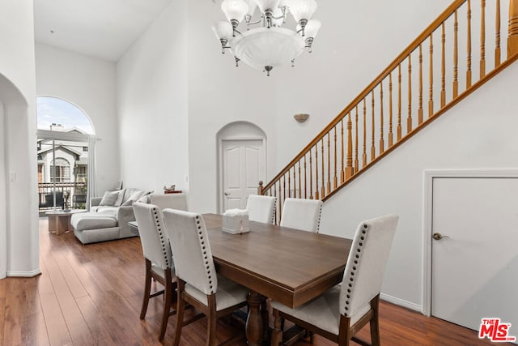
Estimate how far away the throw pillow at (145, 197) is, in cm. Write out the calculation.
Edges: (136, 202), (150, 202)
Actual size: about 29.7 cm
Apparent size = 150 - 136 = 14 px
Focal length: about 260 px
Depth = focal length * actual size / apparent size = 260 * 29.7 / 14 = 551.6 cm
